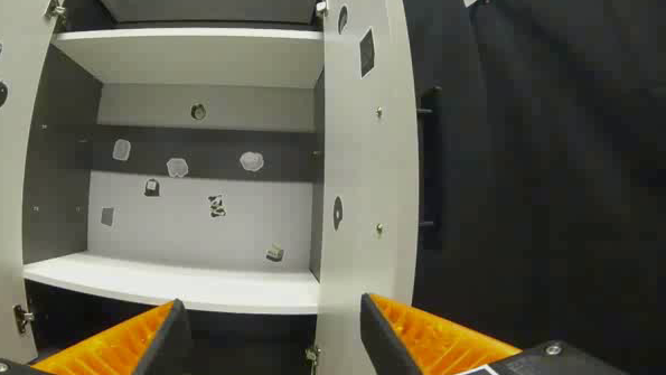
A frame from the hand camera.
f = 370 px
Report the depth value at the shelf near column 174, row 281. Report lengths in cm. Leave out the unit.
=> 53.3
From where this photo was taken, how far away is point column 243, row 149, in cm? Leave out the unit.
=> 73.5
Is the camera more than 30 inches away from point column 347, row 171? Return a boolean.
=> False
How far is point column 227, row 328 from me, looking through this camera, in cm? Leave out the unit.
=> 69.3
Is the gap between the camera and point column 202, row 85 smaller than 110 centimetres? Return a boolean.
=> True
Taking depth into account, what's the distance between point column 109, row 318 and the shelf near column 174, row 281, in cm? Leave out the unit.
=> 29.4
